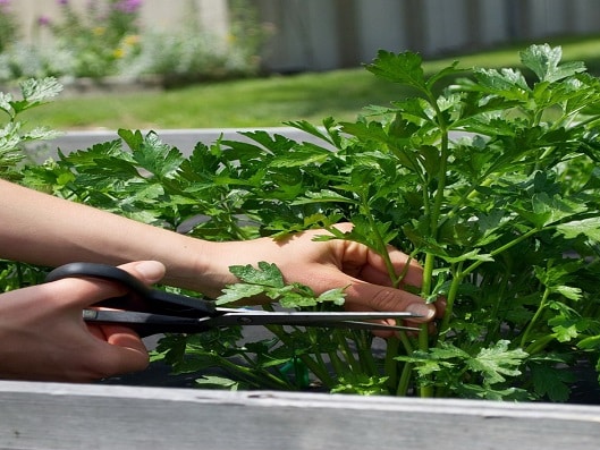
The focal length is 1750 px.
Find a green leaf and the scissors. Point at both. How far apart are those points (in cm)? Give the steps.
Green leaf: pixel (549, 62), depth ≈ 107.3 cm
Scissors: pixel (195, 311), depth ≈ 104.3 cm
Offset in the image plane ≈ 26.2 cm
Depth offset = 107.3 - 104.3 = 3.0 cm
Straight-line distance = √(offset in the image plane² + depth offset²) = √(26.2² + 3.0²) = 26.4 cm
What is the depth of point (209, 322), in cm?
104.0
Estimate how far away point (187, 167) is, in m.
1.07
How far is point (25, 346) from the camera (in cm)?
99.3
